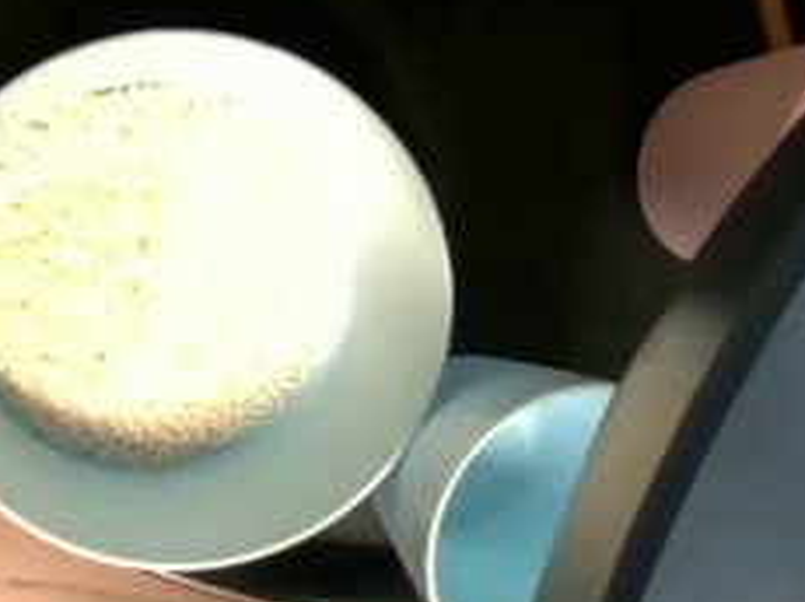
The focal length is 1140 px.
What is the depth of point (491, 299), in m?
0.329
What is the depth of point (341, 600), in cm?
31.6
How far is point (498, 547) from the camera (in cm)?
29.8
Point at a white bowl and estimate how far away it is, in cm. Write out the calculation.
Pixel: (211, 512)
Endpoints: (173, 33), (173, 568)
Apparent size = 568 - 33 = 535 px
True size ≈ 12.0 cm
Depth = focal length * true size / apparent size = 1140 * 12.0 / 535 = 25.6 cm
